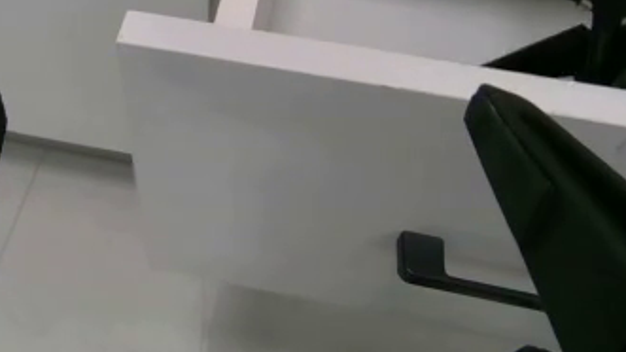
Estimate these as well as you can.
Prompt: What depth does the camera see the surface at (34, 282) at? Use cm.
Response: 74.0 centimeters

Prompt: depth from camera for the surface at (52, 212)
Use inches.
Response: 31.2 inches

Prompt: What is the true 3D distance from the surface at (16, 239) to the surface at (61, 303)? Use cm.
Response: 11.6 centimeters

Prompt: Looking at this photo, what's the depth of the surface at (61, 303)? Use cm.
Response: 73.1 centimeters

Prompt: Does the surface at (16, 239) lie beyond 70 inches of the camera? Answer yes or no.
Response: No

